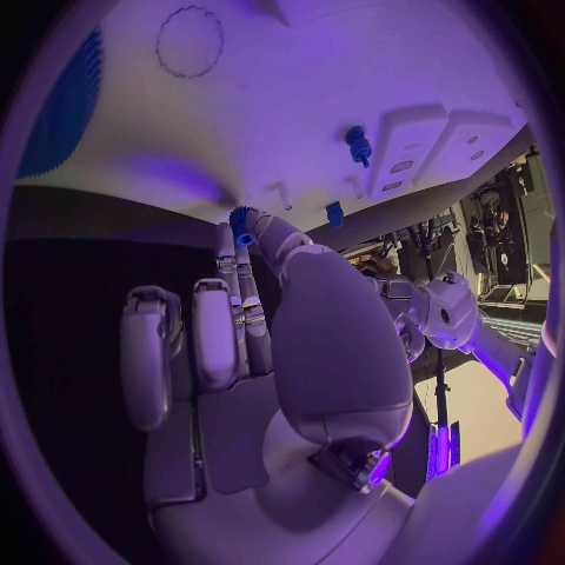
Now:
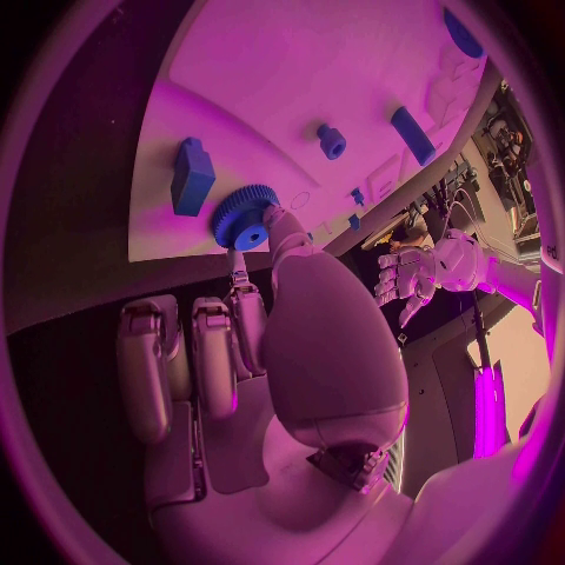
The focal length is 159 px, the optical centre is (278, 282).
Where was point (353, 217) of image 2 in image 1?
[335, 205]
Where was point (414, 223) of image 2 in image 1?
[387, 255]
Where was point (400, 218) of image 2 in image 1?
[373, 246]
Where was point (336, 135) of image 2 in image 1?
moved
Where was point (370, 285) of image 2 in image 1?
hidden
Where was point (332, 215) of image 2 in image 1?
[299, 176]
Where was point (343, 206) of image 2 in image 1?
[323, 164]
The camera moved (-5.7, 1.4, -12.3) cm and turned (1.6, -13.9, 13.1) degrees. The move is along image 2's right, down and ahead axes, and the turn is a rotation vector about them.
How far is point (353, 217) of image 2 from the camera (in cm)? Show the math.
Same point in image 1: (335, 205)
Lens distortion: too large to triangulate
Depth by eye ≈ 28.3 cm
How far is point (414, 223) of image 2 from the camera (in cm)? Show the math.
Same point in image 1: (387, 255)
Lens distortion: too large to triangulate
Depth by eye ≈ 118.6 cm
